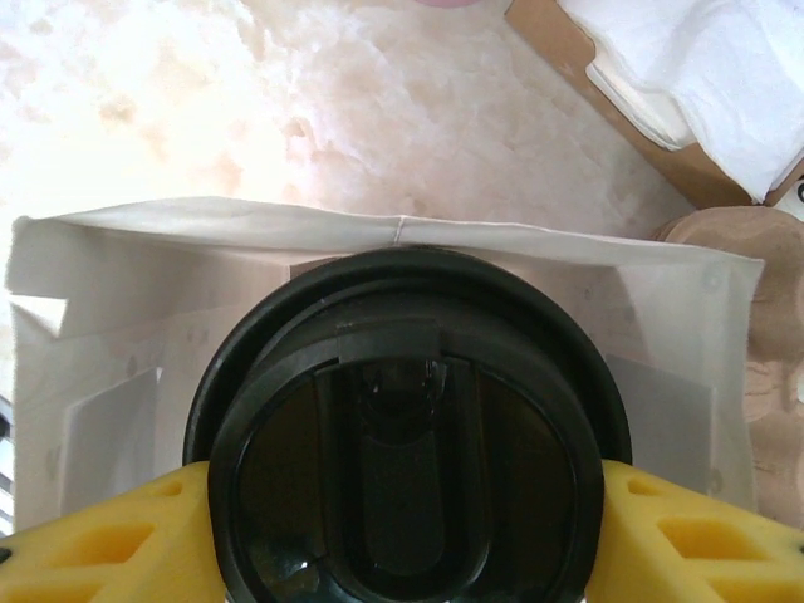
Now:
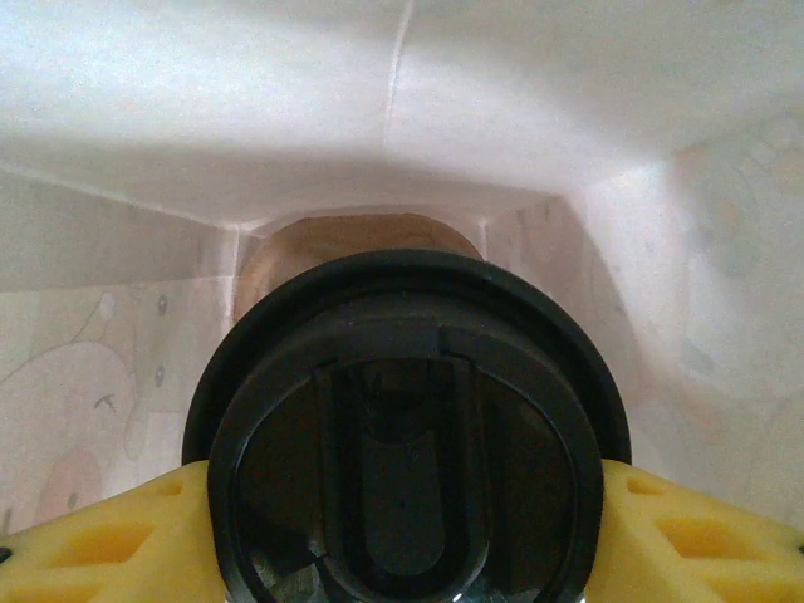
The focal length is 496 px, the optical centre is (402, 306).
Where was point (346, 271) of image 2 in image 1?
moved
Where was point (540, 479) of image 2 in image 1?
moved
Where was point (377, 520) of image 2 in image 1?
moved
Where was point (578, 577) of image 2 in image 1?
on the gripper
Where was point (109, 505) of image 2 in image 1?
on the gripper
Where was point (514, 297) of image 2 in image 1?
on the gripper
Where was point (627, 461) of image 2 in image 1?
on the gripper
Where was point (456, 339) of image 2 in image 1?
moved
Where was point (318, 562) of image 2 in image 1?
moved
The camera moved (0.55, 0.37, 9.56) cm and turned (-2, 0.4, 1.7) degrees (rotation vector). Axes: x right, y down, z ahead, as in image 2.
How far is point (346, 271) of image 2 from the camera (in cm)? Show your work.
In image 1: it moved, so can't triangulate
Estimated depth ≈ 9.2 cm
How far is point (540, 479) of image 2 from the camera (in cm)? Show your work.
In image 1: it moved, so can't triangulate
Estimated depth ≈ 8.2 cm
